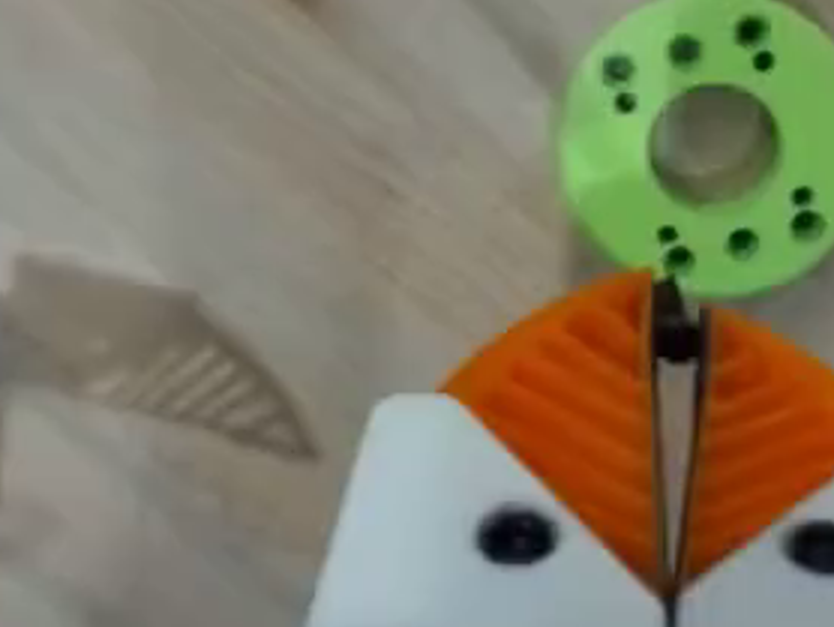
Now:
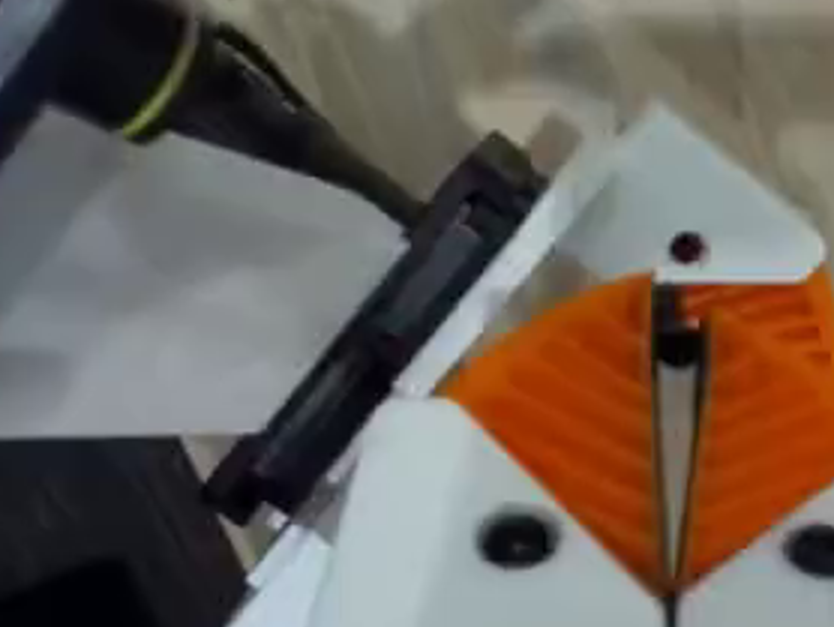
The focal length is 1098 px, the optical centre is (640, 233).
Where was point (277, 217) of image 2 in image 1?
out of view
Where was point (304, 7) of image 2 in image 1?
out of view
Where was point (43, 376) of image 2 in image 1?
out of view
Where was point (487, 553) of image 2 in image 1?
on the gripper
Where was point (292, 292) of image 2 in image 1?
out of view
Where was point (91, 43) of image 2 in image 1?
out of view
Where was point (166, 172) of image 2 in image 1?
out of view
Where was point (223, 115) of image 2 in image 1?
out of view
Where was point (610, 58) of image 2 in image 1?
out of view
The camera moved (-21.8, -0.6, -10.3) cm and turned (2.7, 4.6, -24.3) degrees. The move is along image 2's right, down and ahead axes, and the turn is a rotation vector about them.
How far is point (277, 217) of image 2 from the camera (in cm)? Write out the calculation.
In image 1: out of view, so can't triangulate
Estimated depth ~ 20.4 cm
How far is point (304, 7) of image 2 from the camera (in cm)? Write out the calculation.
In image 1: out of view, so can't triangulate
Estimated depth ~ 42.3 cm
